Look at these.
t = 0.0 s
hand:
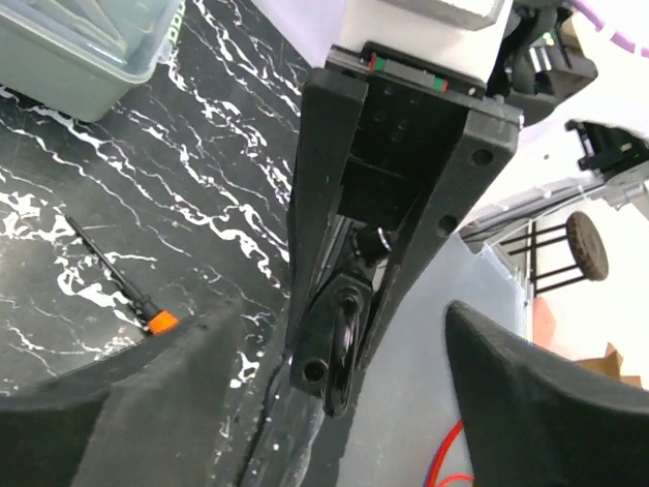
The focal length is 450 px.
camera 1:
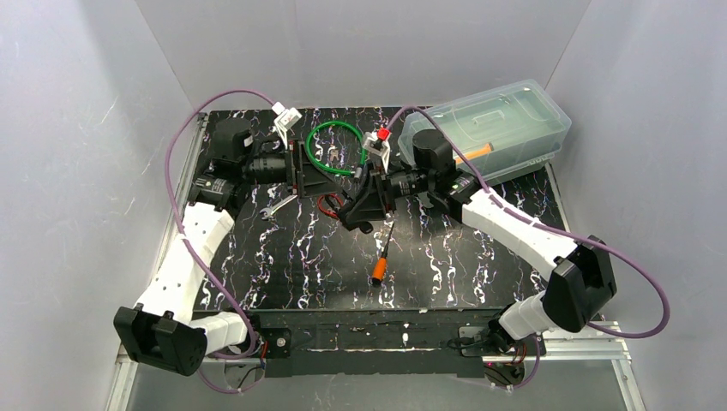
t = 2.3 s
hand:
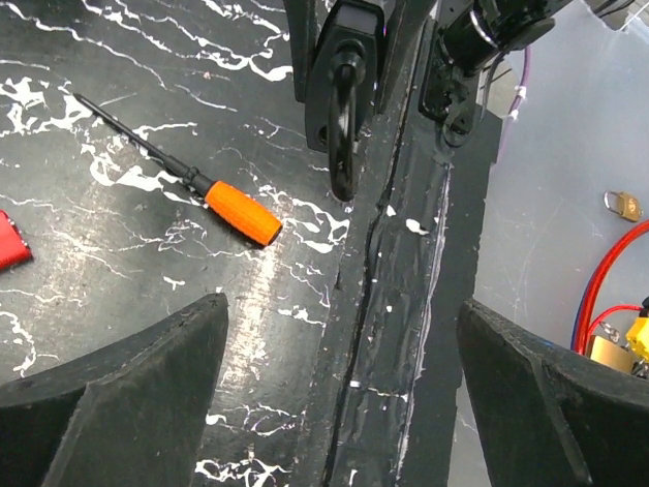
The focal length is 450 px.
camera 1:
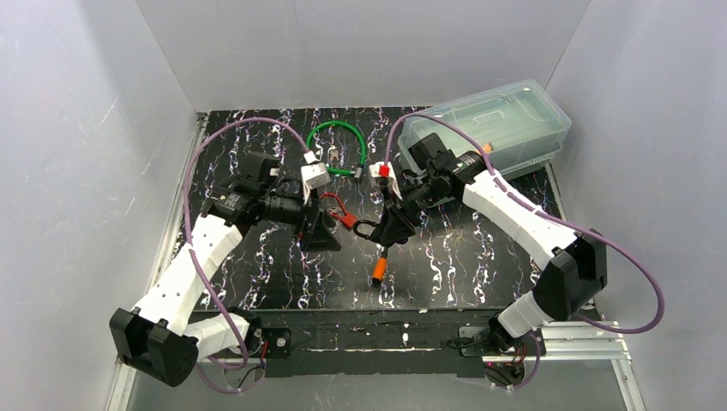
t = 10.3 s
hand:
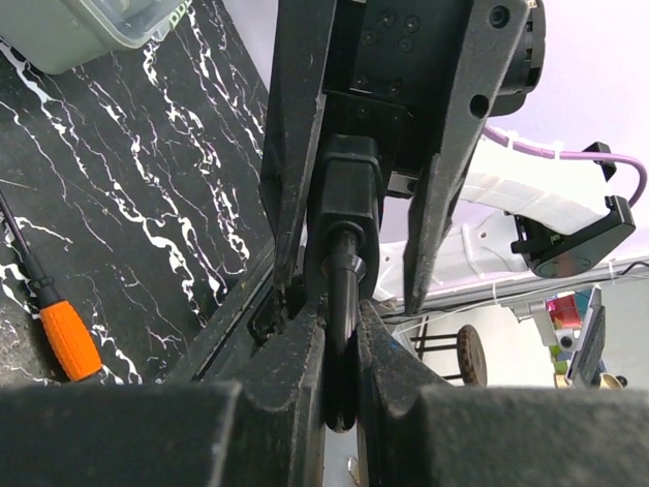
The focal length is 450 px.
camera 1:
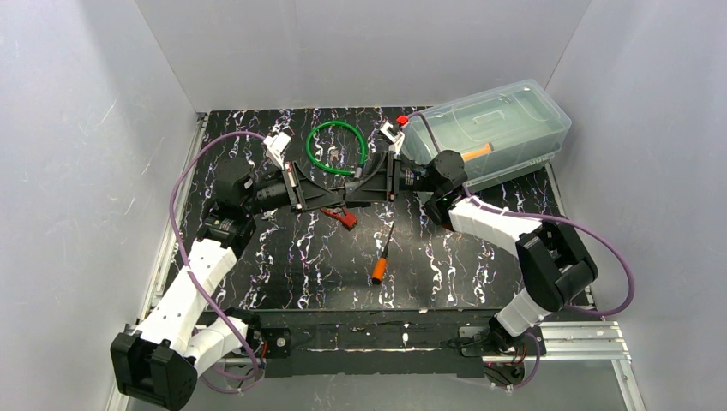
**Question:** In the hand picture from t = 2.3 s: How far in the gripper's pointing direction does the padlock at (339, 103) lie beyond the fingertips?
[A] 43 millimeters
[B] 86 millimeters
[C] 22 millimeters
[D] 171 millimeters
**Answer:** [A]

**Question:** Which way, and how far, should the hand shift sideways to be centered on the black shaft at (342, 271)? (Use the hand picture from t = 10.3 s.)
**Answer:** Right: 1 millimeter.

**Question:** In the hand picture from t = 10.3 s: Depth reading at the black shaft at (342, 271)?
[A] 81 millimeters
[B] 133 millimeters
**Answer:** [B]

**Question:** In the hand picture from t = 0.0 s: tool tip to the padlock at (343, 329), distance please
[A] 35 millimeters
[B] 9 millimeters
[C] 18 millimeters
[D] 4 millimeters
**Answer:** [A]

